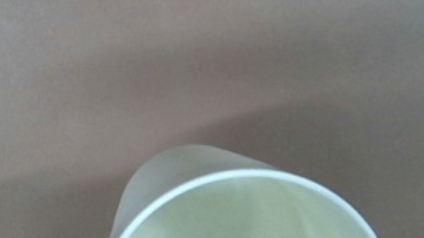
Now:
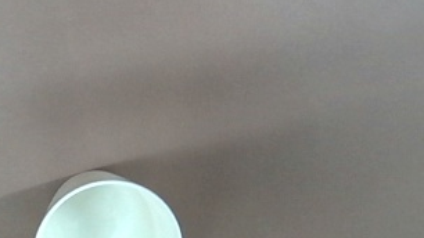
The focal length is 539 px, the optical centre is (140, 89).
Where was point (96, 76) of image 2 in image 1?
[196, 73]
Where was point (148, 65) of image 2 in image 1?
[257, 59]
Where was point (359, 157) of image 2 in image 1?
out of view
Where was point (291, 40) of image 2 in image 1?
out of view
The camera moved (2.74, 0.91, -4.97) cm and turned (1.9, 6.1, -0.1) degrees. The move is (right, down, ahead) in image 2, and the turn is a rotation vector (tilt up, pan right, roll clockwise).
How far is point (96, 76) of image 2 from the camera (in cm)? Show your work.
Same point in image 1: (196, 73)
Lens distortion: small
Corrected for the turn = (196, 73) rotated by (-1.9, -6.1, 0.1) degrees = (138, 91)
Shift in x = 138 - 96 = 42 px
Pixels from centre = 138 - 140 = -2 px
Depth = (focal length · move right - pixels from centre · move ahead) / shift = (539 · 2.74 - (-2) · (-4.97)) / 42 = (1476.86 - 9.94) / 42 = 1466.92 / 42 = 34.9 cm
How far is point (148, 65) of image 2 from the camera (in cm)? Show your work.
Same point in image 1: (257, 59)
Lens distortion: small
Corrected for the turn = (257, 59) rotated by (-1.9, -6.1, 0.1) degrees = (198, 77)
Shift in x = 198 - 148 = 50 px
Pixels from centre = 198 - 140 = 58 px
Depth = (focal length · move right - pixels from centre · move ahead) / shift = (539 · 2.74 - 58 · (-4.97)) / 50 = (1476.86 - (-288.26)) / 50 = 1765.12 / 50 = 35.3 cm
